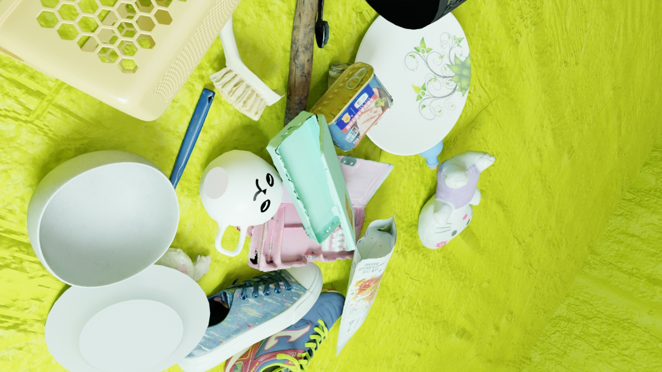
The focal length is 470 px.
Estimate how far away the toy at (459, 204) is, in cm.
90.6
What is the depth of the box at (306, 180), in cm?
57.0
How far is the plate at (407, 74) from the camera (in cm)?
72.2
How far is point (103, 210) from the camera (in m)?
0.430
